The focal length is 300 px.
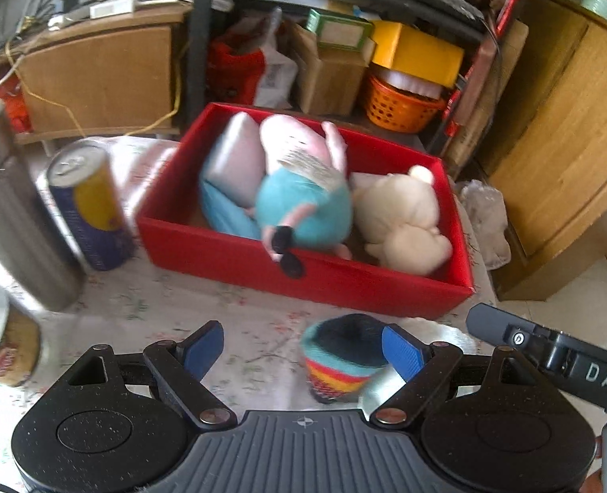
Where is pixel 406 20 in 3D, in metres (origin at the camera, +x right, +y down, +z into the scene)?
(0.240, -0.539, 0.525)

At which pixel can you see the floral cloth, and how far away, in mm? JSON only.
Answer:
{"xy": [154, 309], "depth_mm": 227}

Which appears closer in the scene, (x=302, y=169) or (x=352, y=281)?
(x=302, y=169)

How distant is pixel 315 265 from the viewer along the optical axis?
0.702 ft

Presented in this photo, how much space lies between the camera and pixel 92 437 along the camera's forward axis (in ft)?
0.141

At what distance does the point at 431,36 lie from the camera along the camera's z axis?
0.474 meters

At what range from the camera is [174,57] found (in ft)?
1.474

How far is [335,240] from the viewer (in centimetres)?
22.2

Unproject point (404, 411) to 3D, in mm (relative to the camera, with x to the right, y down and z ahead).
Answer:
(24, 38, 59)

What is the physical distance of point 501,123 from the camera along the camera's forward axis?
2.198 feet

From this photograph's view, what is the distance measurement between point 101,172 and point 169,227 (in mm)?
65

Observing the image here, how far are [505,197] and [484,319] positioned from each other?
72.7 cm

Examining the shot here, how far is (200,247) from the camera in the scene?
213mm

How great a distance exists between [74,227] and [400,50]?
2.067ft

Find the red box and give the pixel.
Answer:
(305, 277)

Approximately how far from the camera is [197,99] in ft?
1.711

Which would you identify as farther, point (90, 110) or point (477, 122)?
point (477, 122)

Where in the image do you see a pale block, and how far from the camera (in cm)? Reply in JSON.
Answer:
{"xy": [236, 166], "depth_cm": 26.9}

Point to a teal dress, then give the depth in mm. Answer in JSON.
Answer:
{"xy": [301, 190], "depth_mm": 200}

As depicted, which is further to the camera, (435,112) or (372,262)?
(435,112)

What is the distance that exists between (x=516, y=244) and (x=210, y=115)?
0.726 meters
